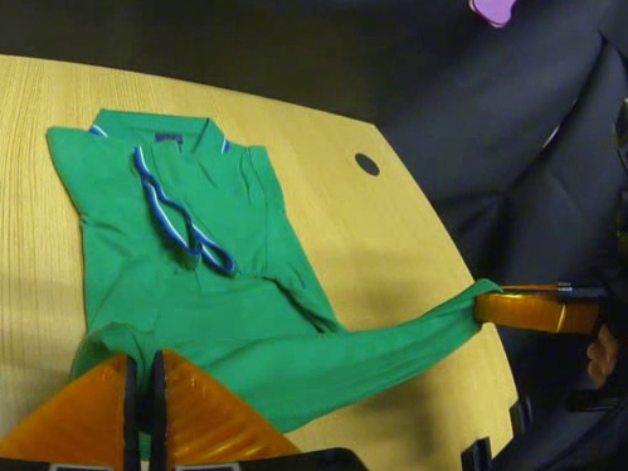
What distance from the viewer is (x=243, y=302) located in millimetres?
336

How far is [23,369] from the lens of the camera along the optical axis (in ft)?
0.637

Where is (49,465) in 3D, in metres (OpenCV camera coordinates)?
(-0.047, 0.059, 0.059)

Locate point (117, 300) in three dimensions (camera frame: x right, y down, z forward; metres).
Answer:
(-0.139, 0.057, 0.266)

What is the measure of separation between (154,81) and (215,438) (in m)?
0.515

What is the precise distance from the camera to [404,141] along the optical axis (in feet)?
2.595

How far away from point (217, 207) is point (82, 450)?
1.086ft

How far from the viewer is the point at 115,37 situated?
39.5 cm

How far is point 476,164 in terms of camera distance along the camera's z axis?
757 millimetres

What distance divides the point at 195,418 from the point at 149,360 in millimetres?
47

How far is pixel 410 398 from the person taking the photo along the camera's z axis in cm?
38.9

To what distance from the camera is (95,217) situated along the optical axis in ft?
0.956

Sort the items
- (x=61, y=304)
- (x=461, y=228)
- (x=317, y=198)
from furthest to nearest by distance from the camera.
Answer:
(x=461, y=228), (x=317, y=198), (x=61, y=304)

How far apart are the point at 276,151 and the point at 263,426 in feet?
1.523

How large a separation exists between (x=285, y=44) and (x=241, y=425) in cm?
55.0

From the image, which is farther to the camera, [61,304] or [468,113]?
[468,113]

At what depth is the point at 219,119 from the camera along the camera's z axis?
0.503 metres

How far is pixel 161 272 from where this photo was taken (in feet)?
1.002

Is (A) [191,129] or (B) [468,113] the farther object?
(B) [468,113]

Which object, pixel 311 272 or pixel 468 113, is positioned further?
pixel 468 113

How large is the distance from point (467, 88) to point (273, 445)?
0.751m

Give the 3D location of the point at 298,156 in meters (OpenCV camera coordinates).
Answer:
(-0.018, -0.122, 0.550)

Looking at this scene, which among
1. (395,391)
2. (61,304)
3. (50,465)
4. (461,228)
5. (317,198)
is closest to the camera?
(50,465)
